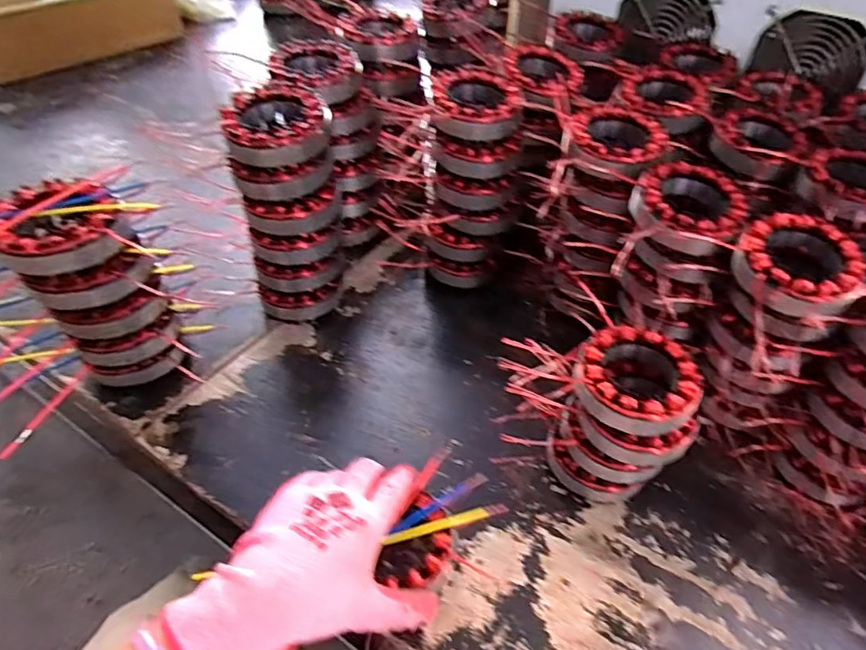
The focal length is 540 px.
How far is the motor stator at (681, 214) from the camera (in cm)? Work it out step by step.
Endpoints: (628, 208), (749, 208)
Real span ≈ 9.7 cm
Span in pixels = 749 - 628 = 121 px
Distance from the camera = focal length × real span / span in pixels = 540 × 9.7 / 121 = 43.3 cm
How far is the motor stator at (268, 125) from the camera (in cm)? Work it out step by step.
Endpoints: (220, 123), (331, 123)
Real span ≈ 9.5 cm
Span in pixels = 331 - 220 = 111 px
Distance from the camera = focal length × real span / span in pixels = 540 × 9.5 / 111 = 46.2 cm
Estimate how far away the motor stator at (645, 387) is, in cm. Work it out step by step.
Endpoints: (572, 383), (703, 383)
Real span ≈ 9.7 cm
Span in pixels = 703 - 572 = 131 px
Distance from the camera = focal length × real span / span in pixels = 540 × 9.7 / 131 = 40.0 cm
